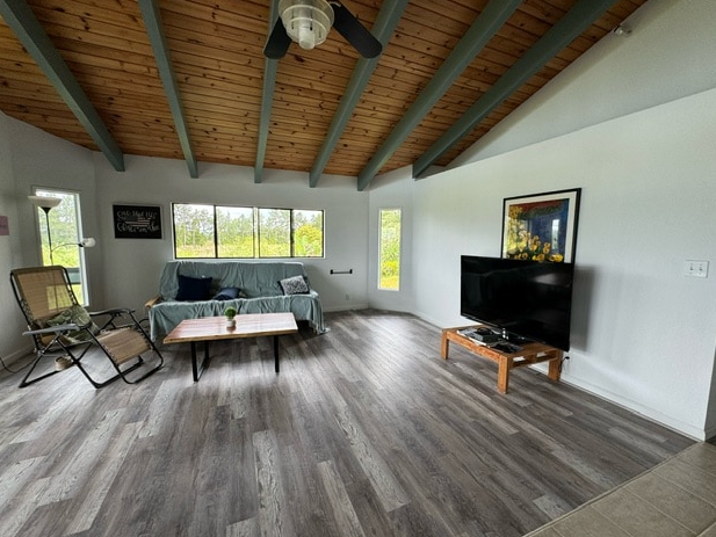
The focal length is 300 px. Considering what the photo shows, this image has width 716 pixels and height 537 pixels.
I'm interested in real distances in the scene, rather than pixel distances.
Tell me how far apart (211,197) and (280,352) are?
293 cm

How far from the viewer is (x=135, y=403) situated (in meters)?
2.49

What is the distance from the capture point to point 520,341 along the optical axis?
3017mm

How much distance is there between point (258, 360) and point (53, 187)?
3434mm

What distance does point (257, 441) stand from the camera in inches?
80.7

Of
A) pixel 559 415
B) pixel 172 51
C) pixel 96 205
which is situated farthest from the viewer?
pixel 96 205

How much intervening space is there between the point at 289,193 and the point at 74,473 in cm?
447

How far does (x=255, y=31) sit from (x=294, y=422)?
340 centimetres

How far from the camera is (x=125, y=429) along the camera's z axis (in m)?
2.15

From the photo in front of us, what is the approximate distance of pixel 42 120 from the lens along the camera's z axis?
11.5ft

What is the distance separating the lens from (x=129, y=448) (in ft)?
6.43

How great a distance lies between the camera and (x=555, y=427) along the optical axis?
7.23ft

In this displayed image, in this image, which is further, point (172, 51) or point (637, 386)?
point (172, 51)

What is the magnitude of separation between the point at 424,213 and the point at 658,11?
3147mm

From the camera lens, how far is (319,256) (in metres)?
5.69

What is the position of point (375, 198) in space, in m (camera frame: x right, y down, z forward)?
(0.34, -1.35, 5.84)

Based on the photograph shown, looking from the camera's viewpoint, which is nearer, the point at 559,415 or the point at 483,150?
the point at 559,415

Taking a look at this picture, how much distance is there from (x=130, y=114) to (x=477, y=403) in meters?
4.96

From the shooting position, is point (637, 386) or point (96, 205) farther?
point (96, 205)

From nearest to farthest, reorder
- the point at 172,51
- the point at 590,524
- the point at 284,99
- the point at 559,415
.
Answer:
the point at 590,524 → the point at 559,415 → the point at 172,51 → the point at 284,99

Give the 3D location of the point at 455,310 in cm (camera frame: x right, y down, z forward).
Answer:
(142, 61, 434)

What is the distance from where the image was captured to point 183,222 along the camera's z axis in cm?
488

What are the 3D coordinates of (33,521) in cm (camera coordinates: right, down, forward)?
(-157, 122, 144)
